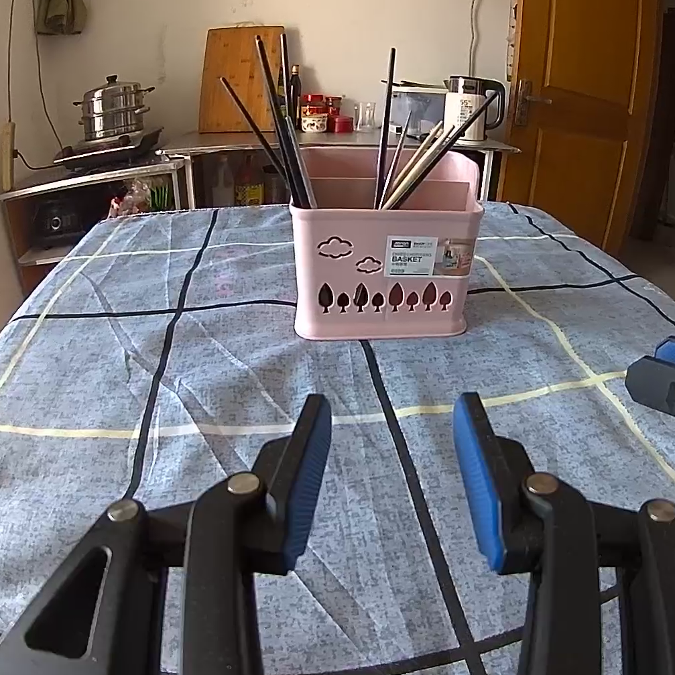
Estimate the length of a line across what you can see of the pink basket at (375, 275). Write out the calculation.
Actual size ≈ 13.6 cm
Edge pixels: (294, 242), (473, 248)
Size in pixels = √((473 - 294)² + (248 - 242)²) = 179 px
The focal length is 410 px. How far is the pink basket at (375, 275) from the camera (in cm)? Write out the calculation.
Distance from the camera = focal length × actual size / size in pixels = 410 × 13.6 / 179 = 31.2 cm
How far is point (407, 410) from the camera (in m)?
0.263
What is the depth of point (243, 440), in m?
0.230
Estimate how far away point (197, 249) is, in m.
0.467
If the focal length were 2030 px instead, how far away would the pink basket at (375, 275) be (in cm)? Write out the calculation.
Distance from the camera = focal length × actual size / size in pixels = 2030 × 13.6 / 179 = 154.2 cm
